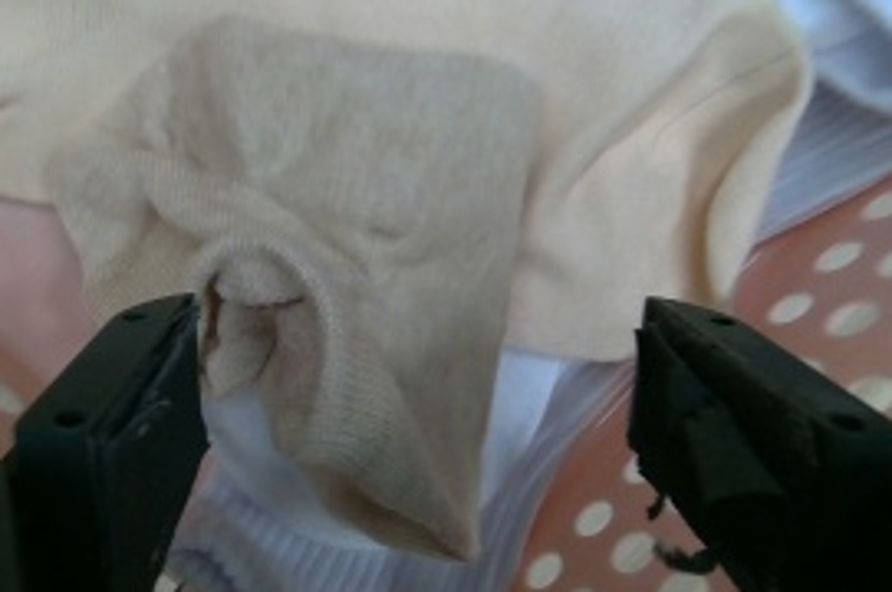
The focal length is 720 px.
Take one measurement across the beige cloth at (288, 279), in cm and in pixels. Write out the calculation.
Actual span ~ 8.2 cm
Edge pixels: (81, 249), (504, 312)
Span in the image = sqrt((504 - 81)**2 + (312 - 249)**2) = 428 px
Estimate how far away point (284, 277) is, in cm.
11.0
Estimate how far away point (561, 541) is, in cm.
15.0
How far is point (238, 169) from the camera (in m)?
0.118
